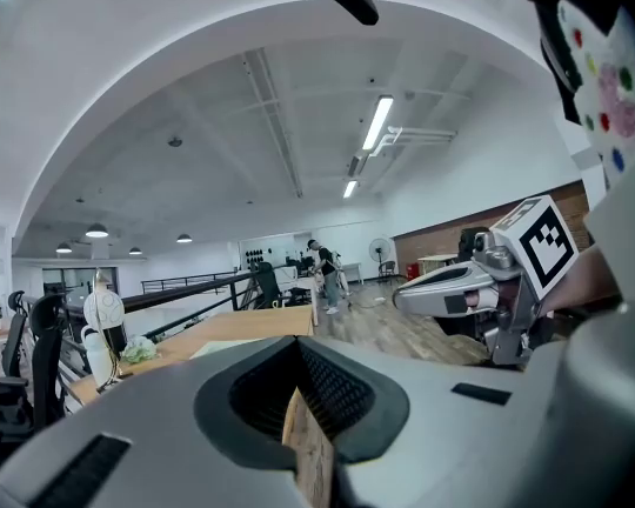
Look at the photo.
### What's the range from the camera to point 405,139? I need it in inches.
106.1

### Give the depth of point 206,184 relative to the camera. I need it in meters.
4.122

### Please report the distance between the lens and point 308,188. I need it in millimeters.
5675

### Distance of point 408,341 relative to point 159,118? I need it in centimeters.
495.2

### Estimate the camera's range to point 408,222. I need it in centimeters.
492.6

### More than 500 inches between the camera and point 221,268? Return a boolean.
False

